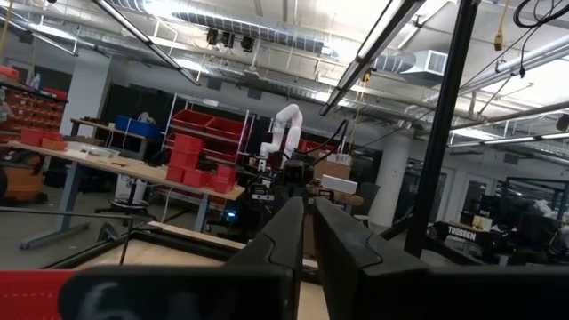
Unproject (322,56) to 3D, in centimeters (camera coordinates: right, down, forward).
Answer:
(50.4, -150.1, 405.2)

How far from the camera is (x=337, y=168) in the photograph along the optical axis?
2641 mm

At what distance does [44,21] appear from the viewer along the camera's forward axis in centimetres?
458.2

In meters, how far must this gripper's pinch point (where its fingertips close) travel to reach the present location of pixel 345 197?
2.31

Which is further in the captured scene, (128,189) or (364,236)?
(128,189)

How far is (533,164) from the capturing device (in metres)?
4.92

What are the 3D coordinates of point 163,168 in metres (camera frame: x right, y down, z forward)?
(-1.162, 0.052, 2.705)

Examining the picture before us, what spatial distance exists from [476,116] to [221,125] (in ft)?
13.38

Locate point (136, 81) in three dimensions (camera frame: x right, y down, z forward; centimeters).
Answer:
(-251.9, -136.9, 480.1)

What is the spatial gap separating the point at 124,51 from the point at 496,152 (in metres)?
6.60

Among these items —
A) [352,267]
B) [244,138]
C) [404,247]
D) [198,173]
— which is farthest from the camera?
[244,138]

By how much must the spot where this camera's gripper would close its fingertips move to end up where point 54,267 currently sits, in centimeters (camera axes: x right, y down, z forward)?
(-41.6, 16.4, 38.9)

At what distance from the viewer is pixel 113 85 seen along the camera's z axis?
176.92 inches

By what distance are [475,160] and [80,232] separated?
573.4 centimetres

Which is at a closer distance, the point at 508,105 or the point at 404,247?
the point at 404,247

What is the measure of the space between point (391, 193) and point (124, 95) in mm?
4630

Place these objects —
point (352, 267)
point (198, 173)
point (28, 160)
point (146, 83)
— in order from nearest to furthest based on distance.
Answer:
point (352, 267) < point (198, 173) < point (28, 160) < point (146, 83)

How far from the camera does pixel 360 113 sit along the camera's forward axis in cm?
506.5

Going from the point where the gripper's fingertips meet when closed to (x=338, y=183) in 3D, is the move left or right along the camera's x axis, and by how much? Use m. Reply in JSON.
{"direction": "right", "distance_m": 0.422}

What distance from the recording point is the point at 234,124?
422.1 centimetres

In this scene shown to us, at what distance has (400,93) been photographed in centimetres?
463.6

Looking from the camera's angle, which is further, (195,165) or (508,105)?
(508,105)

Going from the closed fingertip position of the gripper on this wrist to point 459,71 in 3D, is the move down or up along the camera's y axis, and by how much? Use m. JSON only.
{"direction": "up", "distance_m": 0.257}

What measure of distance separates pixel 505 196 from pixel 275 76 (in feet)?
14.37

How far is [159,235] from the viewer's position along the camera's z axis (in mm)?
788

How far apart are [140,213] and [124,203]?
0.24 m

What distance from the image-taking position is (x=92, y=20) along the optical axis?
4.26 m
